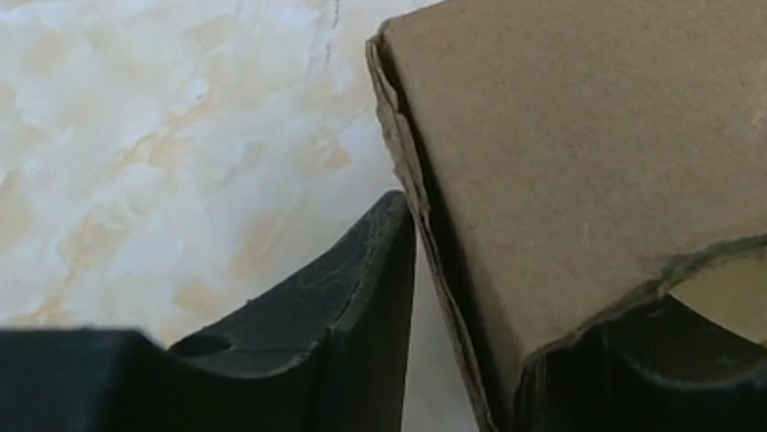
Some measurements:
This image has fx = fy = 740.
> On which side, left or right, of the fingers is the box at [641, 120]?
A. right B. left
A
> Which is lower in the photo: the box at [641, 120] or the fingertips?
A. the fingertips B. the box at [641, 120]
A
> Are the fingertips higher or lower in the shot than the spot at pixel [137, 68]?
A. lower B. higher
A
